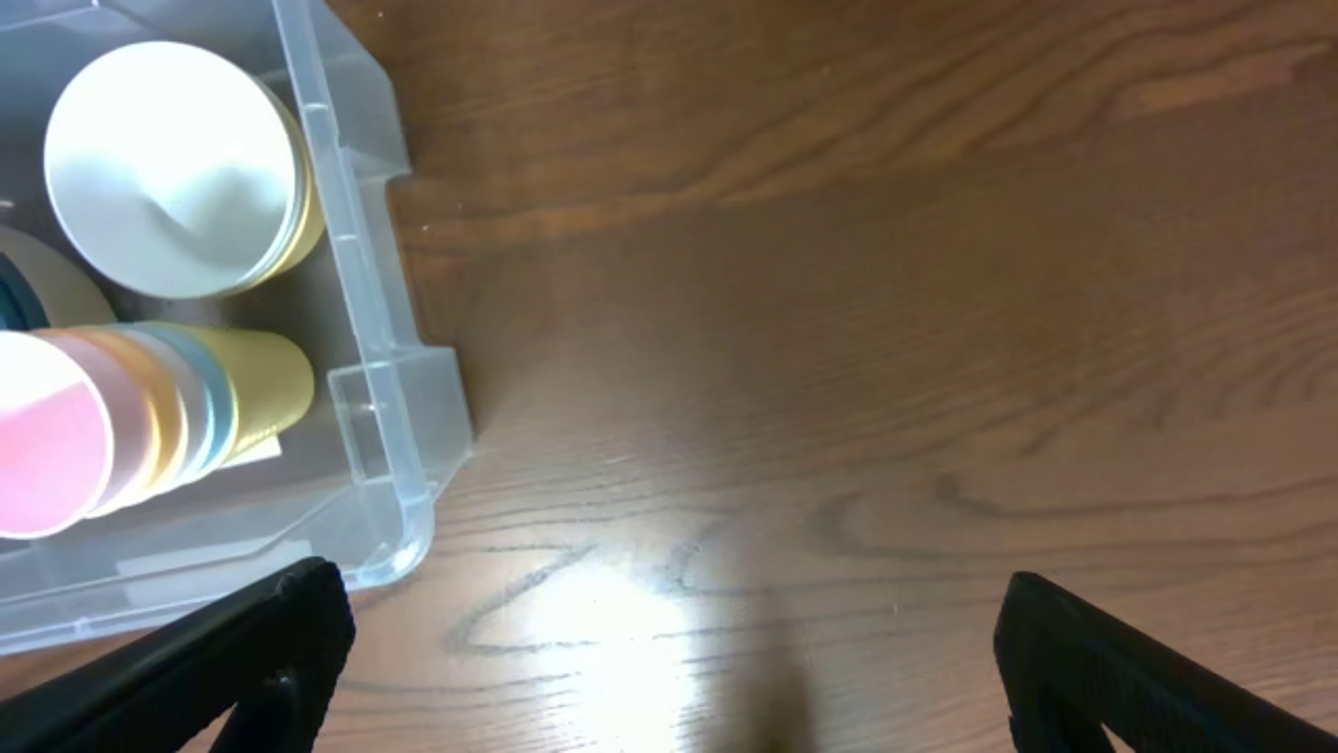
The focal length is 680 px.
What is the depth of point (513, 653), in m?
0.422
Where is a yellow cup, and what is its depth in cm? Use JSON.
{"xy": [272, 379], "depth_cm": 34.7}
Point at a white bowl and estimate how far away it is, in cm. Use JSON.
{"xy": [174, 168], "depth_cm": 34.5}
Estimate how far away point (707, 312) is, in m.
0.394
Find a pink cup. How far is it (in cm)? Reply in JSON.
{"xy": [57, 442], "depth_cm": 24.3}
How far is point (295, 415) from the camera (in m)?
0.382
